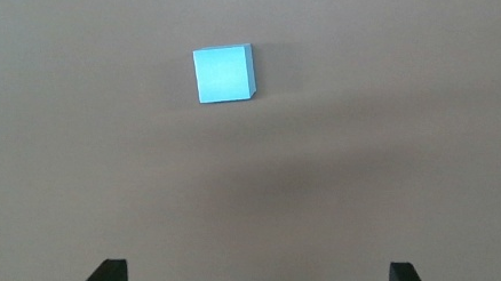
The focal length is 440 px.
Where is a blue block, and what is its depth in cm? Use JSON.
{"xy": [224, 69], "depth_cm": 51.5}
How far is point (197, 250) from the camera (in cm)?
61.4
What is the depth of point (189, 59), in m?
0.566
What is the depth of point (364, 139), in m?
0.579
